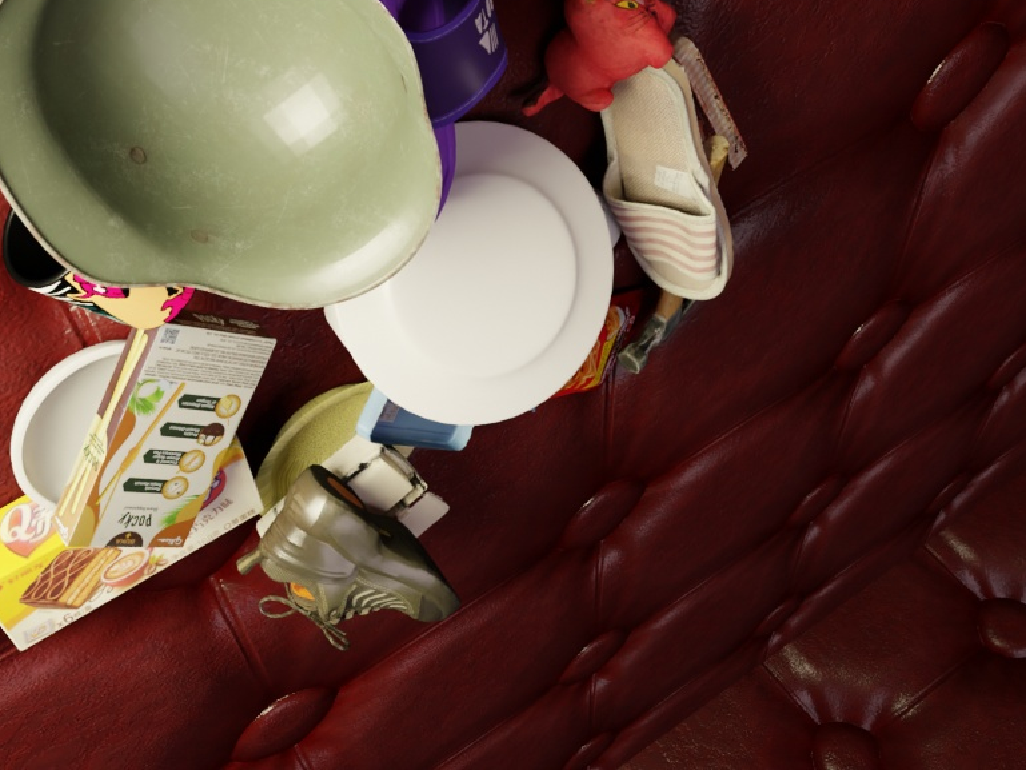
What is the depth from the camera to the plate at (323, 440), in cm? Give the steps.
Edge pixels: (256, 484), (372, 385)
True size parallel to the image plane ≈ 14.0 cm
Size in pixels = √((372 − 256)² + (484 − 385)²) = 153 px
Focal length ≈ 1220 px
Distance from the camera = focal length × true size ÷ size in pixels = 1220 × 14.0 ÷ 153 = 111.6 cm
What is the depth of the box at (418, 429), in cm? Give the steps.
Edge pixels: (362, 410), (464, 448)
True size parallel to the image plane ≈ 9.8 cm
Size in pixels = √((464 − 362)² + (448 − 410)²) = 109 px
Distance from the camera = focal length × true size ÷ size in pixels = 1220 × 9.8 ÷ 109 = 109.7 cm
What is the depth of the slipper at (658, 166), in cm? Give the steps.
Edge pixels: (638, 73), (703, 301)
True size parallel to the image plane ≈ 20.3 cm
Size in pixels = √((703 − 638)² + (301 − 73)²) = 237 px
Distance from the camera = focal length × true size ÷ size in pixels = 1220 × 20.3 ÷ 237 = 104.5 cm
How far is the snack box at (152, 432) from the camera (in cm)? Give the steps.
Edge pixels: (217, 316), (113, 545)
True size parallel to the image plane ≈ 18.5 cm
Size in pixels = √((217 − 113)² + (545 − 316)²) = 252 px
Distance from the camera = focal length × true size ÷ size in pixels = 1220 × 18.5 ÷ 252 = 89.6 cm
